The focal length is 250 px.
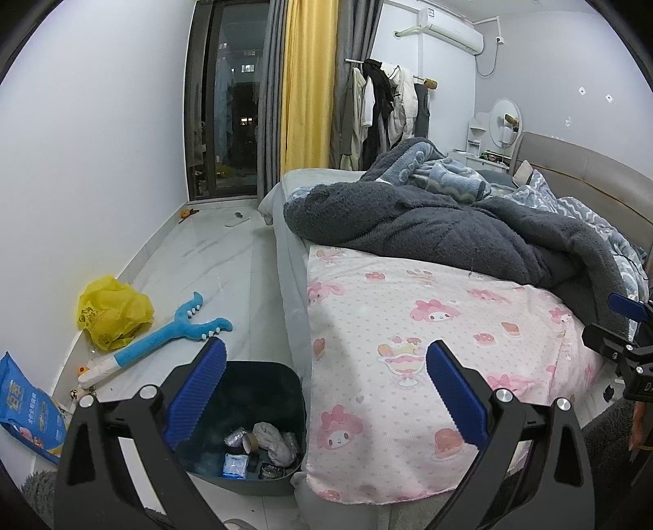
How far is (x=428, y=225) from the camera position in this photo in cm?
43.3

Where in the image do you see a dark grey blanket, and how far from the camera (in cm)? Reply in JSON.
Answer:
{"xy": [429, 220], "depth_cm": 43.8}

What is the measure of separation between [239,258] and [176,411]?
4.404ft

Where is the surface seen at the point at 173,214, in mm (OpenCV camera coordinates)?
(-1218, -451, 1721)

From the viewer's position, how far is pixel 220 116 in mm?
1903

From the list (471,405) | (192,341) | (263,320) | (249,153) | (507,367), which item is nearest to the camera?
(471,405)

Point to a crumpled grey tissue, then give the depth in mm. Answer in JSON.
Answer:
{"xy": [272, 438], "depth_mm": 487}

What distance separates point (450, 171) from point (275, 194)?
88.6cm

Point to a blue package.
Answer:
(29, 412)

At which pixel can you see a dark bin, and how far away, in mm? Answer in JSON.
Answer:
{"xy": [261, 383], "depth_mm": 447}

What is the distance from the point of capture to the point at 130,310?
730mm

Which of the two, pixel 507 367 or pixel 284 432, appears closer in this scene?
pixel 507 367

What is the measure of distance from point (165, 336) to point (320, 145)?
1811 mm

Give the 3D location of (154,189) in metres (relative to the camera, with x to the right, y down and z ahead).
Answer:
(-1.171, -0.556, 1.372)

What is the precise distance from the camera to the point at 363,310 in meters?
0.312

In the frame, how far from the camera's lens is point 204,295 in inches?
40.64

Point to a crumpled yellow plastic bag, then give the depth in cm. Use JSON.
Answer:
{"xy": [112, 312], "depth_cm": 66.4}

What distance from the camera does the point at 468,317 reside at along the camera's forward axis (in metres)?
0.290

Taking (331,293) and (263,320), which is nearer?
(331,293)

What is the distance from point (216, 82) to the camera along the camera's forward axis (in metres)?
1.681

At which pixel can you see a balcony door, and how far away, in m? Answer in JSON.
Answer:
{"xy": [229, 102], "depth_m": 1.855}

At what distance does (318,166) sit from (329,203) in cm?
175.2

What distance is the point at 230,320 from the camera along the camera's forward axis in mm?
911
